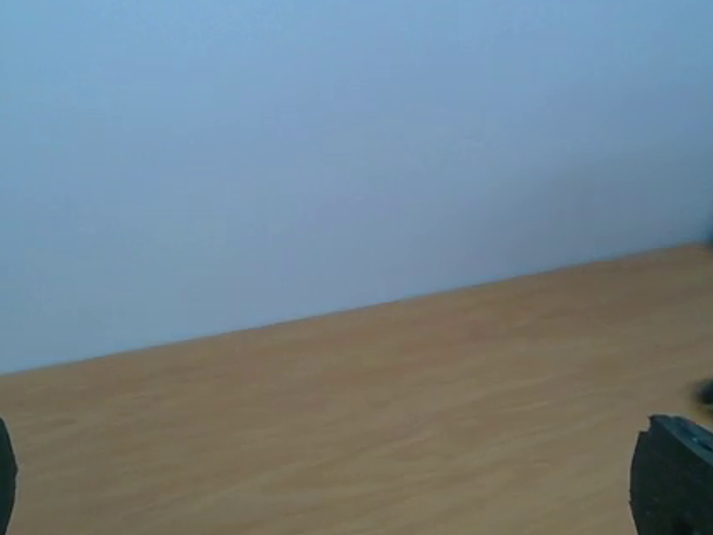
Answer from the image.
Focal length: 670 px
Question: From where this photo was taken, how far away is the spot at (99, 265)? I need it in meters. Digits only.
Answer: 0.518

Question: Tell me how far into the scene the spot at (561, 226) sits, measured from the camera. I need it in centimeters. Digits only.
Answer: 75.3

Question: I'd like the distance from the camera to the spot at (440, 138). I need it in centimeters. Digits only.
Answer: 61.0

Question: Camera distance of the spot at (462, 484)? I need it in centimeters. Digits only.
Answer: 49.1

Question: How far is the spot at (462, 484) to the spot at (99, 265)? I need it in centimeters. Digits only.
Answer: 32.1

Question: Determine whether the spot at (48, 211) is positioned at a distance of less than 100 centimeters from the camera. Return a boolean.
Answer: True

